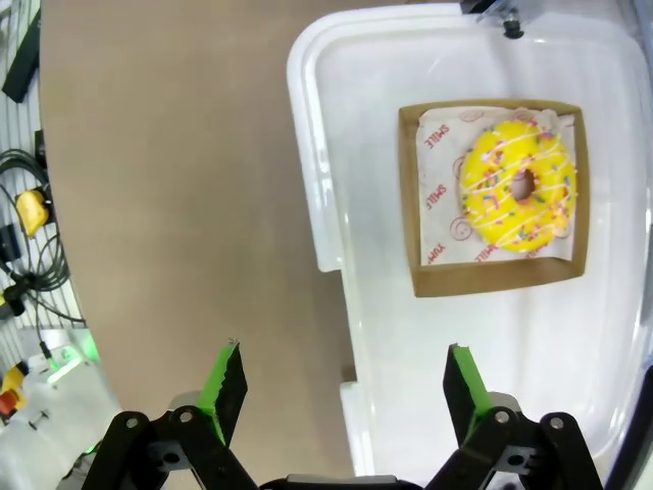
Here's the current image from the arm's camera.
| straight-line distance the yellow donut seen at x=520, y=185 to the point at x=468, y=106 | 6.6 cm. |
| viewer distance to the point at x=515, y=113 | 22.5 cm. |
| the point at x=180, y=82 distance from viewpoint | 26.3 cm. |
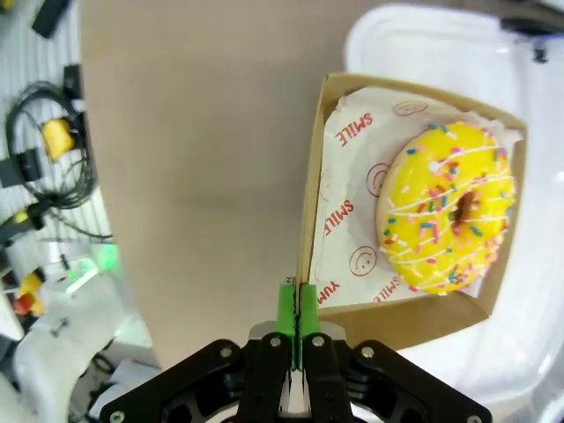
| straight-line distance the small cardboard box seen at x=335, y=189 to the yellow sprinkled donut seen at x=445, y=207 | 5.7 cm. |
| viewer distance to the small cardboard box seen at x=335, y=189 | 15.7 cm. |
| the point at x=248, y=63 distance from viewpoint | 24.6 cm. |
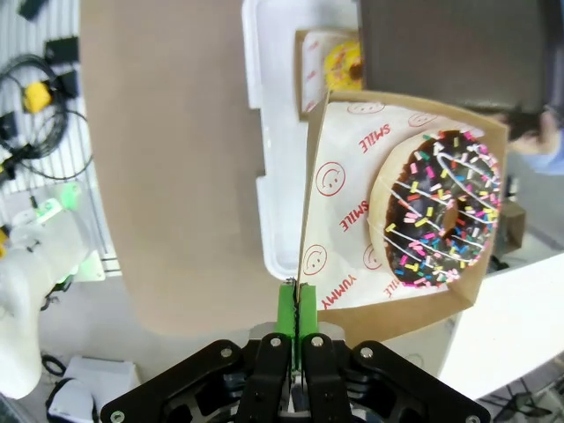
| straight-line distance the sprinkled donut seen at x=443, y=207 to the open paper carton seen at x=352, y=175 | 5.3 cm. |
| viewer distance to the open paper carton seen at x=352, y=175 | 16.7 cm. |
| the point at x=524, y=43 distance from viewpoint | 27.3 cm. |
